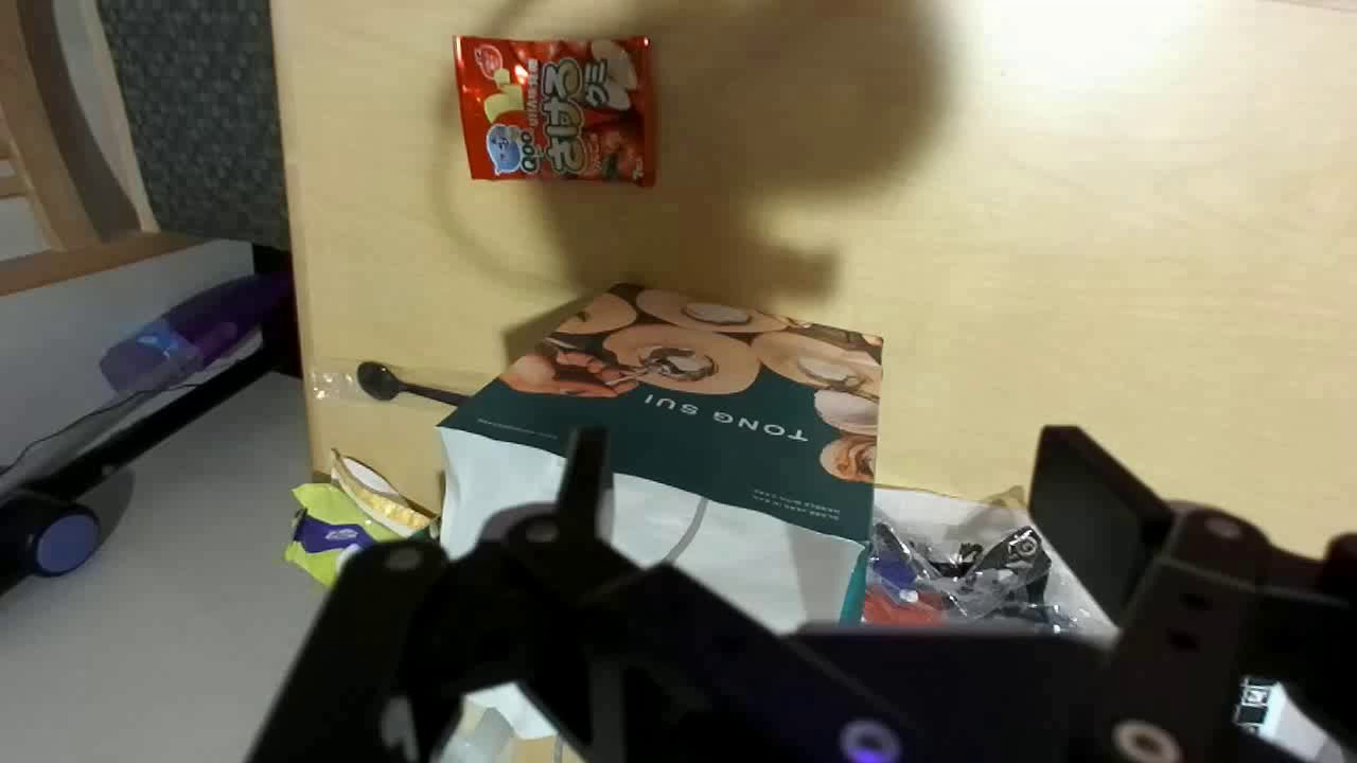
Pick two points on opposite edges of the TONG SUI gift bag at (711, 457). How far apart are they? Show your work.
True span ~ 21.1 cm
Endpoints: (464, 403), (872, 493)
Span in pixels = sqrt((872 - 464)**2 + (493 - 403)**2) = 418 px
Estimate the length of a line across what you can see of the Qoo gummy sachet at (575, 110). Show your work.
True span ~ 14.7 cm
Endpoints: (459, 110), (653, 111)
Span in pixels = sqrt((653 - 459)**2 + (111 - 110)**2) = 194 px
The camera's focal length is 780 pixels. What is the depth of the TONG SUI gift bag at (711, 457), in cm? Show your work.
Depth = focal length * true span / span in pixels = 780 * 21.1 / 418 = 39.4 cm
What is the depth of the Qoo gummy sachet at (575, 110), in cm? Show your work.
Depth = focal length * true span / span in pixels = 780 * 14.7 / 194 = 59.1 cm
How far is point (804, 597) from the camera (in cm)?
36.3
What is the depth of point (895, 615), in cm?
59.9
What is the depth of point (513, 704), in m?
0.785
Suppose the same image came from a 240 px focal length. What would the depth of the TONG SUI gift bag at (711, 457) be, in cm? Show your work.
Depth = focal length * true span / span in pixels = 240 * 21.1 / 418 = 12.1 cm
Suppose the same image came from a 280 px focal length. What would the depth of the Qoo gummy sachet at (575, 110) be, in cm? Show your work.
Depth = focal length * true span / span in pixels = 280 * 14.7 / 194 = 21.2 cm
